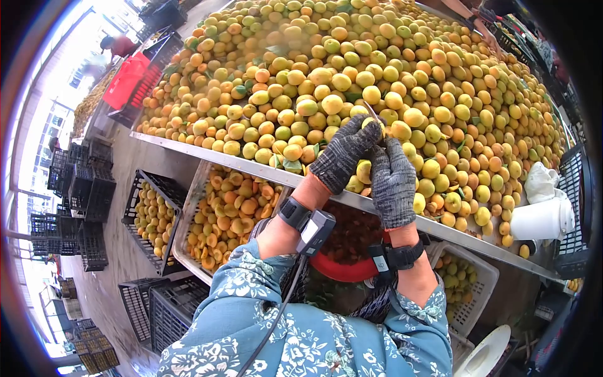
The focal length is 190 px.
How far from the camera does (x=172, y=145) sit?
1.517 ft

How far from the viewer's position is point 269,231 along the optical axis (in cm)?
30.7

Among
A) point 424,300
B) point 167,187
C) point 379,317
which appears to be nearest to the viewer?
point 424,300

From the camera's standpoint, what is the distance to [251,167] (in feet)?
1.295

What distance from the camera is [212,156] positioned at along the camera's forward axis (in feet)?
1.395

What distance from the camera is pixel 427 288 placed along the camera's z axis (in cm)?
23.2

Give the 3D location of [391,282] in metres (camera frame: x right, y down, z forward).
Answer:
(0.160, 0.145, 0.291)

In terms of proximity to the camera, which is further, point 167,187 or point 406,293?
point 167,187

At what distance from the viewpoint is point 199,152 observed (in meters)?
0.435

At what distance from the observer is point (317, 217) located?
0.262m

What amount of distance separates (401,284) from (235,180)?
589 millimetres

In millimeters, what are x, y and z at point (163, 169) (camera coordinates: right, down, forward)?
(-904, -201, 1031)

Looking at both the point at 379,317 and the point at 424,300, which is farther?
the point at 379,317

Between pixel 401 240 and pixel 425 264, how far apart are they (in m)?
0.062

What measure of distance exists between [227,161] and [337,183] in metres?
0.267

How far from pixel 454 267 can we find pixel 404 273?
51.1 cm

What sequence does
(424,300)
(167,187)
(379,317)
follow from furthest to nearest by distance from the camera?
1. (167,187)
2. (379,317)
3. (424,300)

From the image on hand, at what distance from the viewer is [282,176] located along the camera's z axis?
0.383 metres

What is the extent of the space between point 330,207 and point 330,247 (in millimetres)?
143

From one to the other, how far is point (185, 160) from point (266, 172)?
782mm

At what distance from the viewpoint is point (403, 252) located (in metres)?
0.244

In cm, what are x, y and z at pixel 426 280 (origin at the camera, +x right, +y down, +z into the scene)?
(19.6, 12.5, 23.4)
